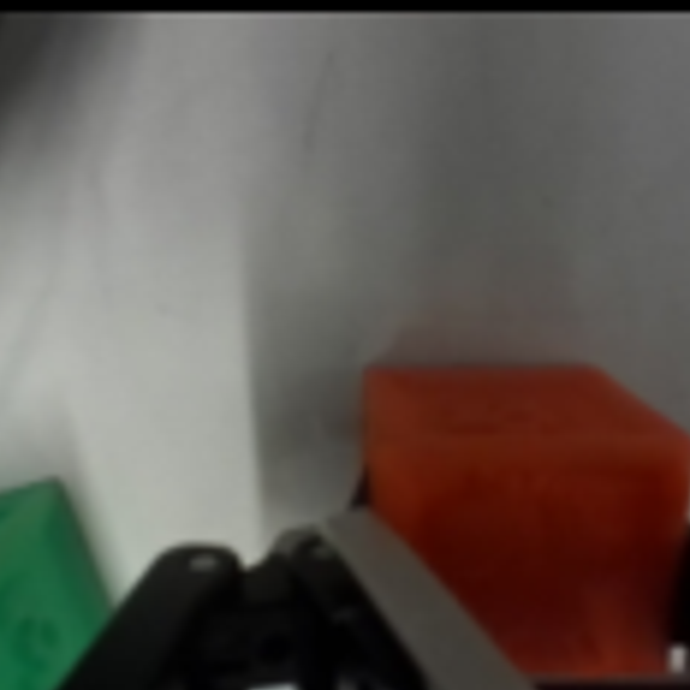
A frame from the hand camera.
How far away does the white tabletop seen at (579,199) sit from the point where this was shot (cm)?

15.3 centimetres

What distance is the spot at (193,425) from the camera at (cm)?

16.7 centimetres

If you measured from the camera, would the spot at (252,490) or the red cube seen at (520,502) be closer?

The red cube seen at (520,502)

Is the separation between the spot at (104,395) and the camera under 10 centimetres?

Nope

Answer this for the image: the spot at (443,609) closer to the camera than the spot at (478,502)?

Yep

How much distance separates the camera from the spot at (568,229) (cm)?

15.4 centimetres

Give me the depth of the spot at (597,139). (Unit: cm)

15.0 centimetres

